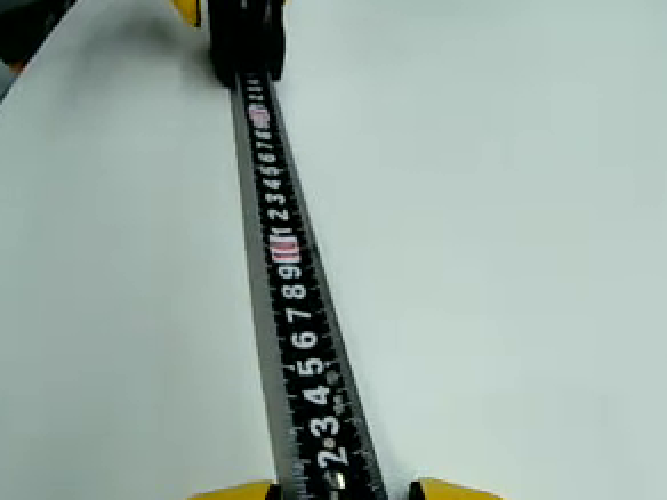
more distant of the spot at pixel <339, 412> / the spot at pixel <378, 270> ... The spot at pixel <378, 270>
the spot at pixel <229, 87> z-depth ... 28.9 centimeters
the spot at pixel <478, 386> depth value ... 14.7 centimeters
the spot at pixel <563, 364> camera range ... 15.0 centimeters
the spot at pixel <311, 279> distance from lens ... 17.4 centimeters
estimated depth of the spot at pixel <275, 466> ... 13.3 centimeters
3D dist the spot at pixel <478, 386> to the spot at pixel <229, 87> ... 23.3 centimeters
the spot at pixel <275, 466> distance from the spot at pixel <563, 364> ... 10.1 centimeters
